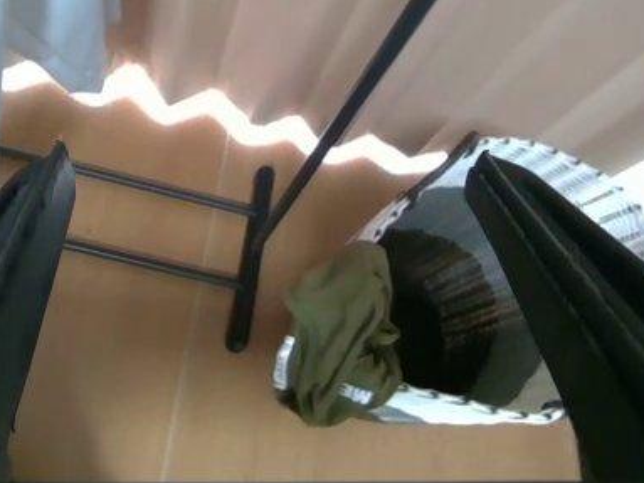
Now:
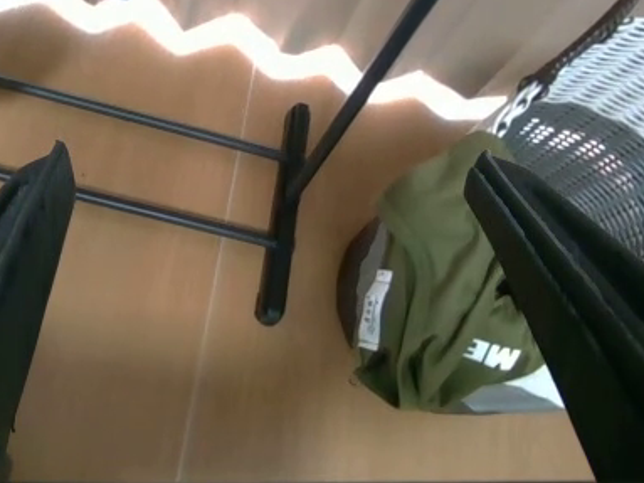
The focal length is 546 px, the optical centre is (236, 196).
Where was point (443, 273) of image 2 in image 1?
[324, 341]
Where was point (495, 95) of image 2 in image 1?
[432, 153]
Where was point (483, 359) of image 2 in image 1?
[350, 396]
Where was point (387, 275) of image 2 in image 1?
[291, 339]
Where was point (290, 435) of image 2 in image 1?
[250, 439]
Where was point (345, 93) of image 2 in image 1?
[304, 156]
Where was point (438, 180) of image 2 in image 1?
[322, 280]
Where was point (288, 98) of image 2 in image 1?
[256, 161]
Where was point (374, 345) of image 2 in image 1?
[283, 386]
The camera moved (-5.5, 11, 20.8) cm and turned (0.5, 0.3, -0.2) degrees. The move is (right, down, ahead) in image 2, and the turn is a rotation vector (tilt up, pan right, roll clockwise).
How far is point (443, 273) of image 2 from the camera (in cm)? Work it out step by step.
Match in image 1: (324, 341)
Lens distortion: small
Corrected for the turn = (324, 341) rotated by (-0.5, -0.3, 0.2) degrees = (321, 346)
Parallax in x = 321 - 443 = -122 px
Pixels from centre = 321 - 236 = 85 px
Depth = (focal length × move right - pixels from centre × move ahead) / parallax = (546 × (-5.5) - 85 × 20.8) / (-122) = (-3003 - 1768) / (-122) = -4771 / (-122) = 39.1 cm
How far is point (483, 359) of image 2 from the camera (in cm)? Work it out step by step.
Match in image 1: (350, 396)
Lens distortion: small
Corrected for the turn = (350, 396) rotated by (-0.5, -0.3, 0.2) degrees = (347, 402)
Parallax in x = 347 - 483 = -136 px
Pixels from centre = 347 - 236 = 111 px
Depth = (focal length × move right - pixels from centre × move ahead) / parallax = (546 × (-5.5) - 111 × 20.8) / (-136) = (-3003 - 2308.8) / (-136) = -5311.8 / (-136) = 39.1 cm
